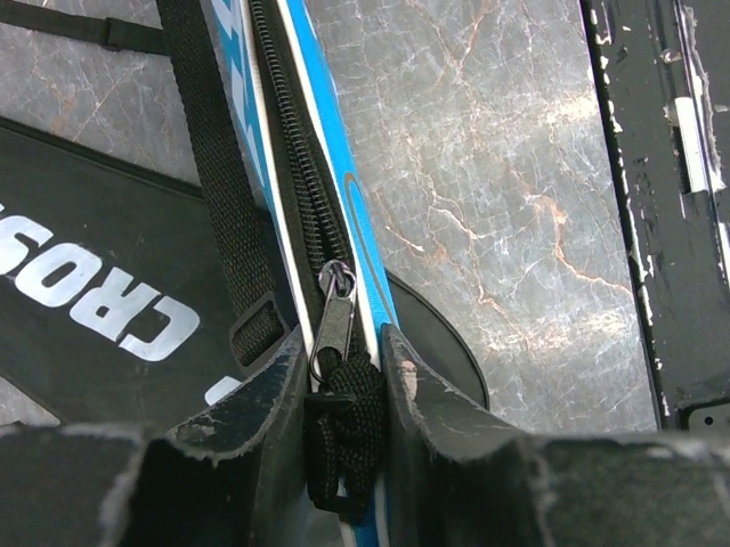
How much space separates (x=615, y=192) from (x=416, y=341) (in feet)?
0.60

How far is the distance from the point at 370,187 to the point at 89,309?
0.22 meters

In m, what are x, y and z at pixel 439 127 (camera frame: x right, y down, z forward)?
(0.055, -0.109, 0.368)

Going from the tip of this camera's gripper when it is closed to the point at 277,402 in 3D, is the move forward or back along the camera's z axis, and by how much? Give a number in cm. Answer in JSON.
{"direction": "back", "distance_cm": 6.1}

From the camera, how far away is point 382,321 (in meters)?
0.14

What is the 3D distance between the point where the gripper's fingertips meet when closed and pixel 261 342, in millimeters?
27

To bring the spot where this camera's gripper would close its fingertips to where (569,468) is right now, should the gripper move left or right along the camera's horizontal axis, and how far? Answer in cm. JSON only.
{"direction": "right", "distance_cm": 1.9}

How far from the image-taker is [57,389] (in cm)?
35.0

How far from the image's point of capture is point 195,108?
0.601ft

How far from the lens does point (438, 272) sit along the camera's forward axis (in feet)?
1.22

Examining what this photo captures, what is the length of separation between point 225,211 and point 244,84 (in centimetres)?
4.2

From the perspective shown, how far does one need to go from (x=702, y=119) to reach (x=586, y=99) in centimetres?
8.4

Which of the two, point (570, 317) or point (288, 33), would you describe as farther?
point (570, 317)

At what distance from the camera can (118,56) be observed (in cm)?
37.0

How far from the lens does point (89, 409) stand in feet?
1.14

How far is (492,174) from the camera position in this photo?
369mm

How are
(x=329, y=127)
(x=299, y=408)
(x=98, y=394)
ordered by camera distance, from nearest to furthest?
(x=299, y=408) → (x=329, y=127) → (x=98, y=394)

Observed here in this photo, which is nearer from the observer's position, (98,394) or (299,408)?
(299,408)

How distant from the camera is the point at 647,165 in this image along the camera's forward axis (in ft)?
1.20

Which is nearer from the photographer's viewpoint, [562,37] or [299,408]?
[299,408]

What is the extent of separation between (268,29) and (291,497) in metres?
0.13

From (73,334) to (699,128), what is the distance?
1.570 feet

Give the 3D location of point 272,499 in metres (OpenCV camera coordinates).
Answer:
(-0.014, 0.034, 0.073)

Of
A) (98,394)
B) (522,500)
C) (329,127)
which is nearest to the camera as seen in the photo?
(522,500)

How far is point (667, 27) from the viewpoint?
364 mm

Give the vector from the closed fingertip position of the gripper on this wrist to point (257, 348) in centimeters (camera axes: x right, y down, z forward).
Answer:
(-2.8, 0.4, 0.3)

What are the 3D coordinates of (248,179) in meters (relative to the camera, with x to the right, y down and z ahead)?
(-0.041, -0.033, 0.173)
